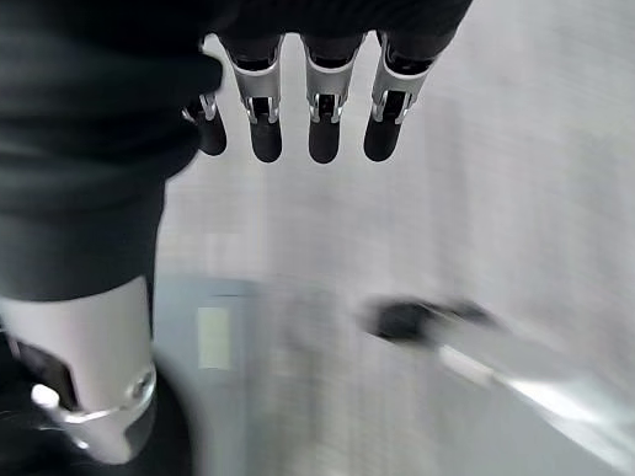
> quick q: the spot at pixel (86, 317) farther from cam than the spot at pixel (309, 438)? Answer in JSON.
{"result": false}
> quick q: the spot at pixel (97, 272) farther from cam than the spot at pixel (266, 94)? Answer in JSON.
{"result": false}
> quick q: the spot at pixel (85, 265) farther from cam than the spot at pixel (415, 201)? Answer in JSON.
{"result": false}
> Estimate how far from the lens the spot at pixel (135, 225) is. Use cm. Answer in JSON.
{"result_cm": 6.2}
